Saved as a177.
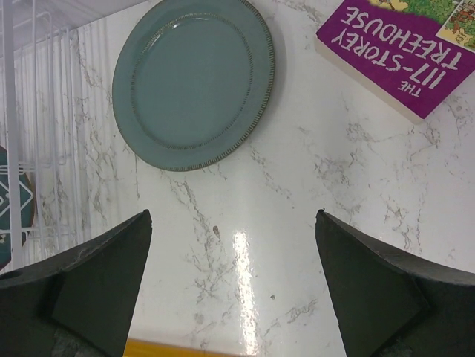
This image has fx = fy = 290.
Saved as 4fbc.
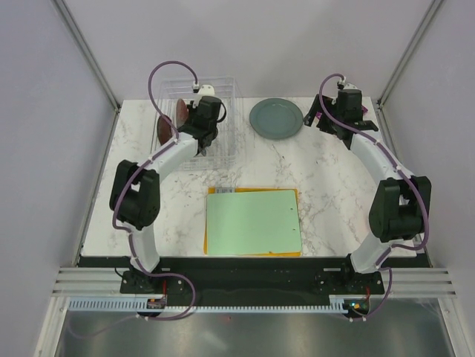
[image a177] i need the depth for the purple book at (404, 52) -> About 258 millimetres
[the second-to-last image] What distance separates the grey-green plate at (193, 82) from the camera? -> About 352 millimetres
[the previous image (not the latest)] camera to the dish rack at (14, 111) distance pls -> About 319 millimetres
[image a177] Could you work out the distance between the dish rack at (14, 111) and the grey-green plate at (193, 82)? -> About 201 millimetres
